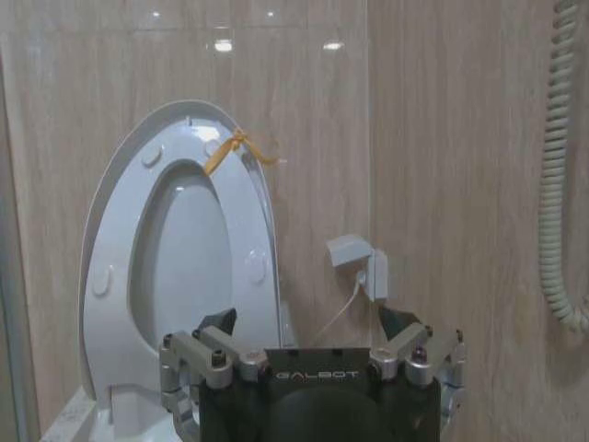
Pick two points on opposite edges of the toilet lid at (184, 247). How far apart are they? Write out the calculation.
Physical size: about 35.7 cm
Edge pixels: (82, 255), (273, 242)
Size in pixels = sqrt((273 - 82)^2 + (255 - 242)^2) = 191 px
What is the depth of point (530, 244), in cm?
34.8
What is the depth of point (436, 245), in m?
0.56
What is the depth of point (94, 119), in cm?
86.7
